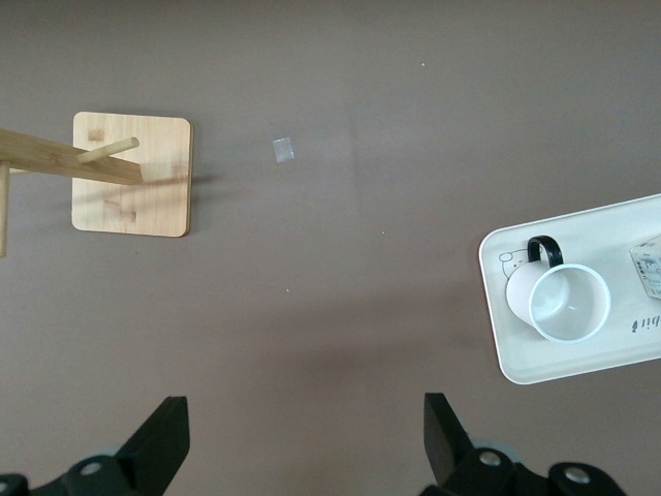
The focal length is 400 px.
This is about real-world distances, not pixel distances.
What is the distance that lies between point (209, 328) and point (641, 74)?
2.199ft

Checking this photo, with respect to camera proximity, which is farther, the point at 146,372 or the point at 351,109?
the point at 146,372

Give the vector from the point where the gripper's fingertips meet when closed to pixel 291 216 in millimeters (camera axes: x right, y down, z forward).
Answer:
(-47, -111, 383)

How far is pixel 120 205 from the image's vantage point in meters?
0.545

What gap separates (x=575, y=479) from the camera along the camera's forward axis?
9.3 centimetres

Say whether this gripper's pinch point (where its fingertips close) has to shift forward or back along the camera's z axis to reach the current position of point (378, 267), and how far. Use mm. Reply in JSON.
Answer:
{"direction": "forward", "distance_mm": 384}

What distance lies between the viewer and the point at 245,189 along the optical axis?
1.793ft

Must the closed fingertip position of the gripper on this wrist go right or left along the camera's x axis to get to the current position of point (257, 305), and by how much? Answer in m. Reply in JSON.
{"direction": "left", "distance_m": 0.096}

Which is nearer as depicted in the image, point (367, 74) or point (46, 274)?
point (367, 74)

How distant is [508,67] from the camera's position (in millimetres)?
523

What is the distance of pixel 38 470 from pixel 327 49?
0.733 metres

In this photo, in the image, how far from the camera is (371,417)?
564 millimetres

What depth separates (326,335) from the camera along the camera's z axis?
1.829 feet

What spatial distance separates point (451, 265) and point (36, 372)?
2.014ft

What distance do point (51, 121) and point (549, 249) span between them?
0.674 meters

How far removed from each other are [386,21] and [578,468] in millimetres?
558

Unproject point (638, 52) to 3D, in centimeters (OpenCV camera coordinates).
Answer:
(39.6, -26.0, 51.6)

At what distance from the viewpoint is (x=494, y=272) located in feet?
1.773

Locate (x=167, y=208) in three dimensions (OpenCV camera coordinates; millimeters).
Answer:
(-226, -60, 543)

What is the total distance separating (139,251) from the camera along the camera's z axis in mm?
558

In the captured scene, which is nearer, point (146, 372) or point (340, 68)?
point (340, 68)

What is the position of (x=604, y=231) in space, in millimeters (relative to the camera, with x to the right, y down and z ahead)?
(364, -28, 532)

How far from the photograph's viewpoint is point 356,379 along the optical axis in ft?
1.840

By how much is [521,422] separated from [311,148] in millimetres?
479

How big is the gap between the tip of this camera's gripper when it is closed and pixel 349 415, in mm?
436
